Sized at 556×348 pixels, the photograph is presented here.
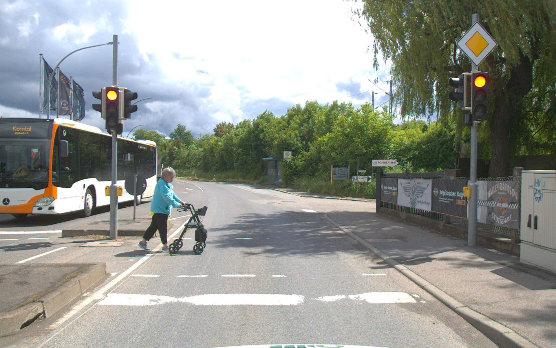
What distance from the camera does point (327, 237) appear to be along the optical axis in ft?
35.5

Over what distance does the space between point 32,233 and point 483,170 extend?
18856 millimetres

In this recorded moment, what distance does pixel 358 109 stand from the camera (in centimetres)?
3484

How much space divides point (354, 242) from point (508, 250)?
3057 millimetres

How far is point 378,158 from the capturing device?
118 feet

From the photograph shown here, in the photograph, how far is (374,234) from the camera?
11.0 m

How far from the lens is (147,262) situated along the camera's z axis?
25.4 ft

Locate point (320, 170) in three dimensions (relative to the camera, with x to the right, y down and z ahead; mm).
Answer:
(3469, -15, 42804)

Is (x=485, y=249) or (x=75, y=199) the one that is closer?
(x=485, y=249)

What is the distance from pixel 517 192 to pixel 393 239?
2887mm

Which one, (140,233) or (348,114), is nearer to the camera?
(140,233)

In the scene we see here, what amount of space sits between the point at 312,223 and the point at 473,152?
11421 mm

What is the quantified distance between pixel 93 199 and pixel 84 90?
73.7 feet

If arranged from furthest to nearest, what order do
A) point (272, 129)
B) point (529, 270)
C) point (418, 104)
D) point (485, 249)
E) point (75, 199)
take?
point (272, 129)
point (418, 104)
point (75, 199)
point (485, 249)
point (529, 270)

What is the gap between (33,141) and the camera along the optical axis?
13239mm

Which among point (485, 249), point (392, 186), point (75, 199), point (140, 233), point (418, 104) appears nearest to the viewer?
point (485, 249)

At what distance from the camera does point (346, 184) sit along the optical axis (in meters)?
34.6

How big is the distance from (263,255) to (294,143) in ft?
124

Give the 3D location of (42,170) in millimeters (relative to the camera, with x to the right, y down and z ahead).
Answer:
(-7367, -21, 14356)

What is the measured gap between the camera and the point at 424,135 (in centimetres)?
3745

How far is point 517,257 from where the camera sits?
7.66 meters

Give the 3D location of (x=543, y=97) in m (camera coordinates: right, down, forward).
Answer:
(11.17, -3.02, 19.98)

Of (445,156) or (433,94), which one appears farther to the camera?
(445,156)
